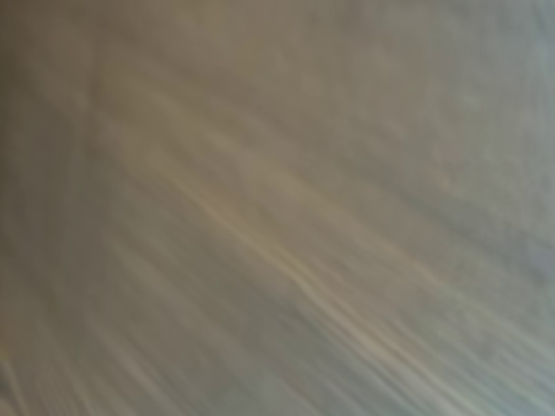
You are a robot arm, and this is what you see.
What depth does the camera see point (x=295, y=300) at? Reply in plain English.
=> Approximately 27 cm.
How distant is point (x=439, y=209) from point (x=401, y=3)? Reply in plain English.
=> Just about 6 cm.
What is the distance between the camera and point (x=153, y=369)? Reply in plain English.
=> Roughly 36 cm from the viewpoint.
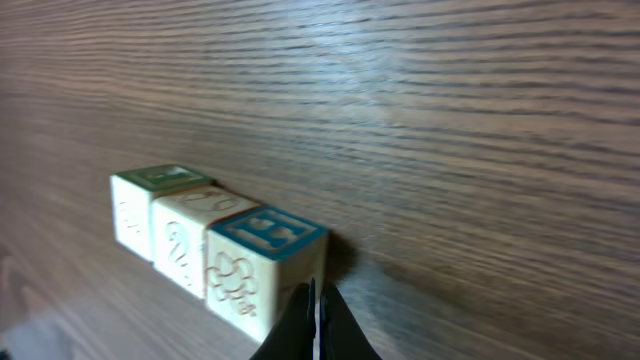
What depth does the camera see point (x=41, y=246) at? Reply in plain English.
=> Approximately 30 cm.
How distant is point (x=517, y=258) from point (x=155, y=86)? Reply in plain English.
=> Just about 16 cm.
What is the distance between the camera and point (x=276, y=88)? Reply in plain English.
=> Roughly 11 cm from the viewpoint.
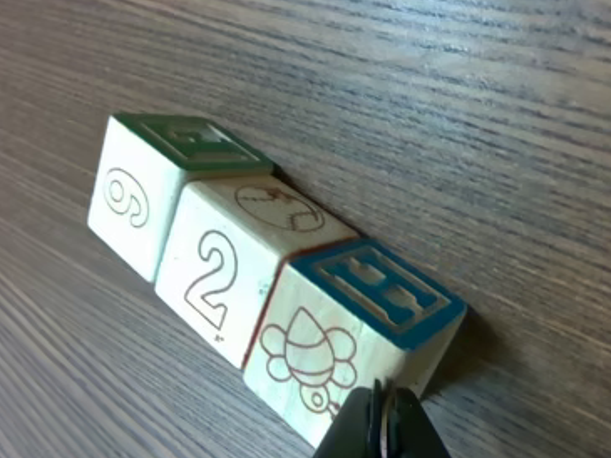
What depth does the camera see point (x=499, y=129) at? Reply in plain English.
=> Approximately 10 cm.
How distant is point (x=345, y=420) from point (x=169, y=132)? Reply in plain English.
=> Just about 9 cm.
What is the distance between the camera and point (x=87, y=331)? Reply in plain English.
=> Roughly 21 cm from the viewpoint.
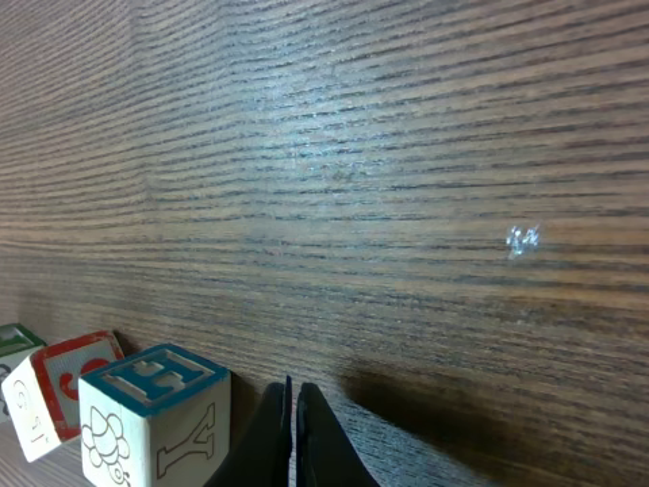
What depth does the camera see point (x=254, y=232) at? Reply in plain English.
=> Approximately 11 cm.
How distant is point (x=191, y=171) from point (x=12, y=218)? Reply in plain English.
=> Just about 12 cm.
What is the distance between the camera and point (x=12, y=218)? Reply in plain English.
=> Roughly 19 cm from the viewpoint.
